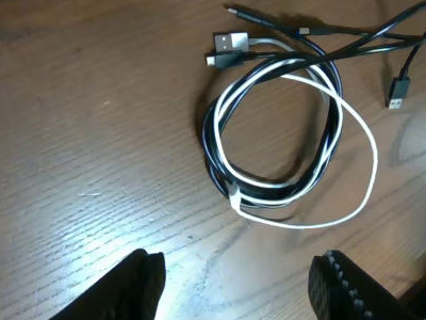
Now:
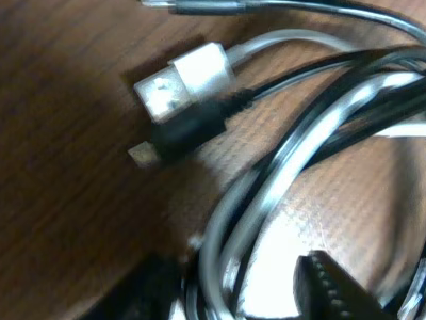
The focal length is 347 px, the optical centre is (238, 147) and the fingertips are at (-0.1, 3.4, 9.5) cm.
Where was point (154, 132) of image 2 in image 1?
[216, 54]
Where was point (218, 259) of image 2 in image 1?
[225, 103]
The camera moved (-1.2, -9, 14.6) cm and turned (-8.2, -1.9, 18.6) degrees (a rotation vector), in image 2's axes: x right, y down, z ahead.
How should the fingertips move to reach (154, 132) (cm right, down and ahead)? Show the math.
Same point in image 1: (216, 54)
Lens distortion: small
Without the rotation = (216, 54) rotated by (8.2, 1.9, -18.6) degrees = (189, 10)
Parallax in y = 10 - 132 = -122 px
Pixels from centre = 10 - 147 = -137 px
Depth = (focal length * move down - pixels from centre * move ahead) / parallax = (347 * (-9) - (-137) * 14.6) / (-122) = (-3123 - (-2000.2)) / (-122) = -1122.8 / (-122) = 9.2 cm
Right of the camera = (x - centre x) * depth / focal length = (154 - 238) * 9.2 / 347 = -2.2 cm
Down from the camera = (y - centre y) * depth / focal length = (132 - 147) * 9.2 / 347 = -0.4 cm
From the fingertips = (right, down, depth) - fingertips = (-2.2, -0.4, 9.2) - (-0.1, 3.4, 9.5) = (-2.1, -3.8, -0.3) cm
Between the fingers? no
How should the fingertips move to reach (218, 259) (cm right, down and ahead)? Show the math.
Same point in image 1: (225, 103)
Lens distortion: small
Without the rotation = (225, 103) rotated by (8.2, 1.9, -18.6) degrees = (214, 57)
Parallax in y = 57 - 259 = -202 px
Pixels from centre = 57 - 147 = -90 px
Depth = (focal length * move down - pixels from centre * move ahead) / parallax = (347 * (-9) - (-90) * 14.6) / (-202) = (-3123 - (-1314)) / (-202) = -1809 / (-202) = 9.0 cm
Right of the camera = (x - centre x) * depth / focal length = (218 - 238) * 9.0 / 347 = -0.5 cm
Down from the camera = (y - centre y) * depth / focal length = (259 - 147) * 9.0 / 347 = 2.9 cm
From the fingertips = (right, down, depth) - fingertips = (-0.5, 2.9, 9.0) - (-0.1, 3.4, 9.5) = (-0.4, -0.5, -0.5) cm
Between the fingers? yes
